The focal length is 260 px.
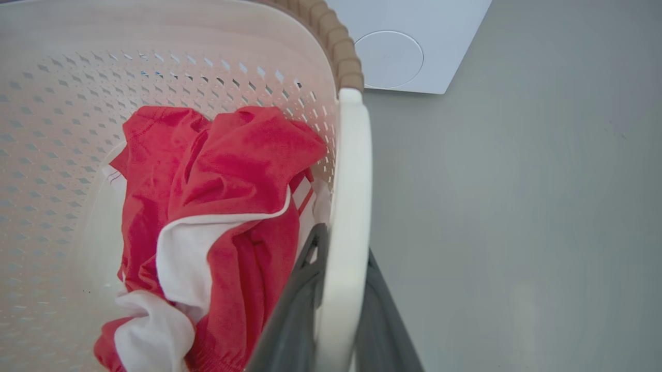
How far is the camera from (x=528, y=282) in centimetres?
19.4

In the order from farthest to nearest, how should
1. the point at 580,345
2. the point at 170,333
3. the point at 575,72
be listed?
1. the point at 575,72
2. the point at 580,345
3. the point at 170,333

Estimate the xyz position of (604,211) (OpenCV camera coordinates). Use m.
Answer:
(0.221, 0.003, 0.199)

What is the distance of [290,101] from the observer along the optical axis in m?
0.173

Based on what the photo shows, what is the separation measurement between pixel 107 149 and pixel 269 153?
17.5cm

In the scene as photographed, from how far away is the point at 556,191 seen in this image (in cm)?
20.9

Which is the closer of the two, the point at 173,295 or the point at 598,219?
the point at 173,295

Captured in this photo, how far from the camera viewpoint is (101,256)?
0.213 m

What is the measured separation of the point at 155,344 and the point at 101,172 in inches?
6.65

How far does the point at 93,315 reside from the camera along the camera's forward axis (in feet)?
0.627

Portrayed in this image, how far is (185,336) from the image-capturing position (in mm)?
140

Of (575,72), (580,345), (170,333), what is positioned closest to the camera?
(170,333)

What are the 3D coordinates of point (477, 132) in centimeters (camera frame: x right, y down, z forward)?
(13.3, -6.9, 23.3)

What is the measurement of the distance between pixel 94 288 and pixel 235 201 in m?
0.172

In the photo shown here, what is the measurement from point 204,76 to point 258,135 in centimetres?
8.0

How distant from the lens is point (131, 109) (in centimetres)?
20.7

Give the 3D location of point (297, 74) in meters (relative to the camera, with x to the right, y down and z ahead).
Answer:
(-0.021, -0.080, 0.153)

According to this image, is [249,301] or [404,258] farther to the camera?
[404,258]

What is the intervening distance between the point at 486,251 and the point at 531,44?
21.7cm

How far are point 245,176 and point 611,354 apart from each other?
0.281 meters

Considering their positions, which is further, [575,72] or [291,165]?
[575,72]

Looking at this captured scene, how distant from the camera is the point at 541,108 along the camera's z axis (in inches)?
9.06

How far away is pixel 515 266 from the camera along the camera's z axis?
199 mm
